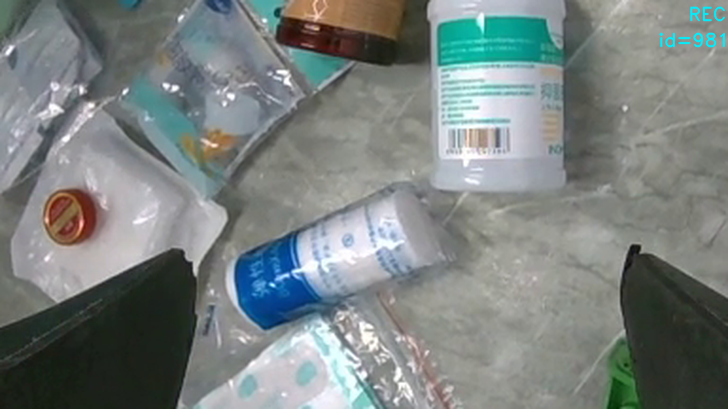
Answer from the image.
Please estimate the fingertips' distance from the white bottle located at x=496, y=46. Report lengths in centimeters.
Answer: Distance is 10.3 cm.
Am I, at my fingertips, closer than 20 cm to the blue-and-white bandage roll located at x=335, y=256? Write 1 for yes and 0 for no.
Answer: 1
